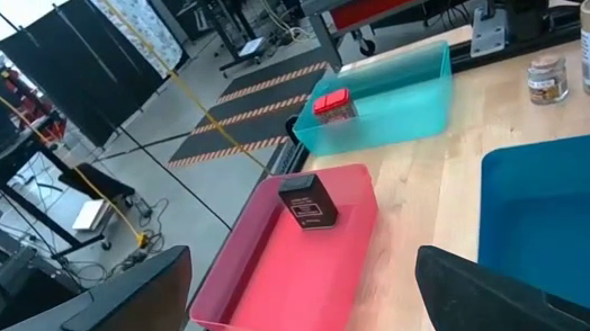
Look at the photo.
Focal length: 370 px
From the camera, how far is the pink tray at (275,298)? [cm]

49.0 centimeters or so.

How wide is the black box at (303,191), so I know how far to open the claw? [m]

It's about 0.060 meters across.

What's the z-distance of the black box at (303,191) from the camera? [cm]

50.0 centimeters.

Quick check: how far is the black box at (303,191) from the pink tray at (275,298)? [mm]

They're about 149 millimeters apart.

